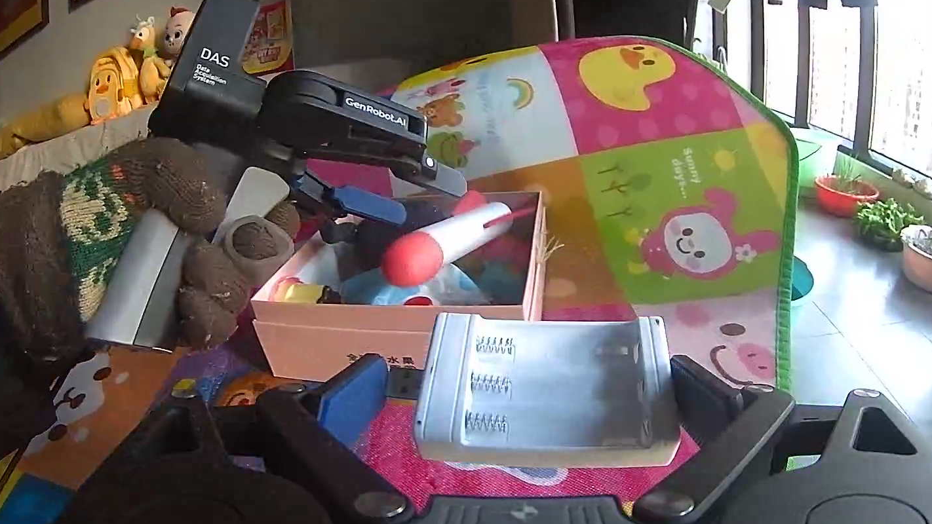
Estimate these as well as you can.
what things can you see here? a battery holder, a pink box of toys, grippers, a gloved hand, a colourful mat, soft toys and potted plants
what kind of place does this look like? it looks like a room in a home, with big windows and plants along the right side.
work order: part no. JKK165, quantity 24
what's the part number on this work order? JKK165
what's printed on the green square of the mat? it has a pink and white smiling character, some little trees and the words "sunny day".
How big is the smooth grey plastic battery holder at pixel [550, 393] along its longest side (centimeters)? 6.6
